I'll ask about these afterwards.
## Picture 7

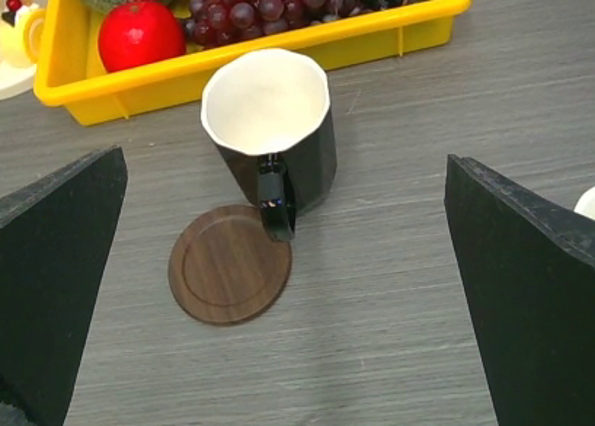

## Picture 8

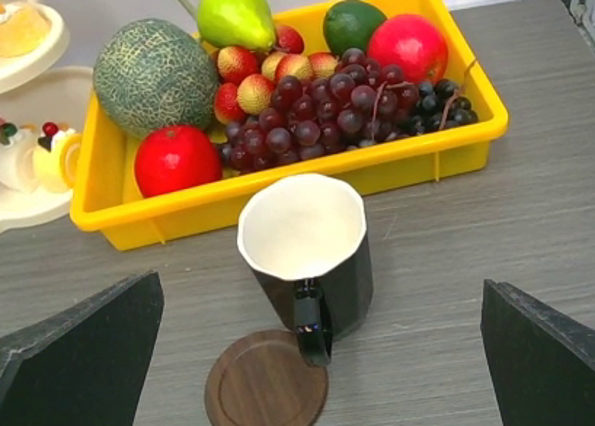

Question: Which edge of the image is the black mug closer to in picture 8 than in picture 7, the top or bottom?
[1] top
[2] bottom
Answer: 2

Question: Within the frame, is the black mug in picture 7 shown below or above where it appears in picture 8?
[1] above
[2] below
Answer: 1

